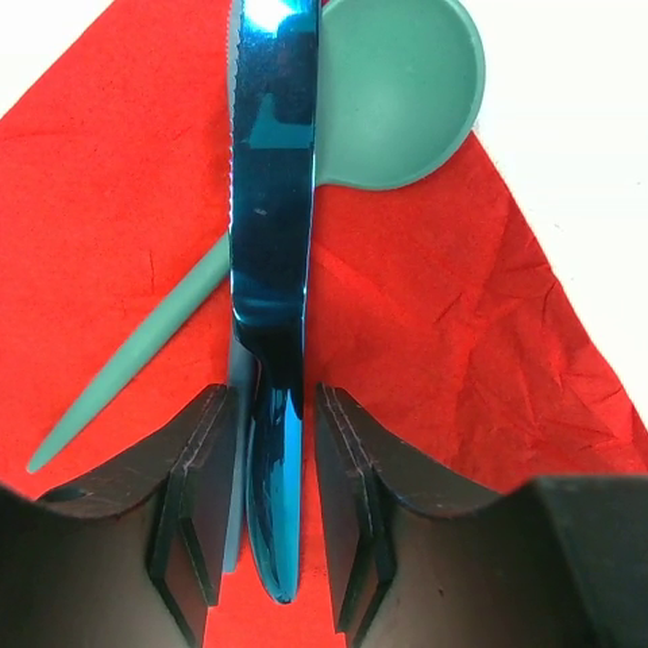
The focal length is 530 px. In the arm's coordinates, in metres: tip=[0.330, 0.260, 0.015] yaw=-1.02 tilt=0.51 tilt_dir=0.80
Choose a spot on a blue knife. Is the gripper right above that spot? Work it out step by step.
Blue knife: at (280, 30)
Where the gripper would land: (264, 389)
Offset right in the picture ≈ 0.005 m
Offset up in the picture ≈ 0.088 m
Picture right, in the arm's axes = (cos(yaw), sin(yaw)) = (cos(-1.02), sin(-1.02)) = (0.523, -0.852)
Picture up, in the arm's axes = (-sin(yaw), cos(yaw)) = (0.852, 0.523)
Move = offset right × picture right + offset up × picture up = 0.005 × (0.523, -0.852) + 0.088 × (0.852, 0.523) = (0.078, 0.042) m
New position = tip + move = (0.330, 0.260) + (0.078, 0.042) = (0.408, 0.302) m
Length of the move = √(0.078² + 0.042²) = 0.089 m
Lined up (within 0.02 m)? 0.089 ≥ 0.02, so no
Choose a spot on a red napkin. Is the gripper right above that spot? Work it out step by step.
Red napkin: at (66, 223)
Where the gripper would land: (264, 389)
Offset right in the picture ≈ -0.055 m
Offset up in the picture ≈ 0.043 m
Picture right, in the arm's axes = (cos(yaw), sin(yaw)) = (cos(-1.02), sin(-1.02)) = (0.523, -0.852)
Picture up, in the arm's axes = (-sin(yaw), cos(yaw)) = (0.852, 0.523)
Move = offset right × picture right + offset up × picture up = -0.055 × (0.523, -0.852) + 0.043 × (0.852, 0.523) = (0.008, 0.069) m
New position = tip + move = (0.330, 0.260) + (0.008, 0.069) = (0.338, 0.329) m
Length of the move = √(0.008² + 0.069²) = 0.069 m
Lined up (within 0.02 m)? 0.069 ≥ 0.02, so no
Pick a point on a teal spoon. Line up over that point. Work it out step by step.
Teal spoon: at (402, 61)
Where the gripper would land: (264, 389)
Offset right in the picture ≈ 0.031 m
Offset up in the picture ≈ 0.082 m
Picture right, in the arm's axes = (cos(yaw), sin(yaw)) = (cos(-1.02), sin(-1.02)) = (0.523, -0.852)
Picture up, in the arm's axes = (-sin(yaw), cos(yaw)) = (0.852, 0.523)
Move = offset right × picture right + offset up × picture up = 0.031 × (0.523, -0.852) + 0.082 × (0.852, 0.523) = (0.086, 0.016) m
New position = tip + move = (0.330, 0.260) + (0.086, 0.016) = (0.416, 0.276) m
Length of the move = √(0.086² + 0.016²) = 0.087 m
Lined up already (within 0.02 m)? 0.087 ≥ 0.02, so no
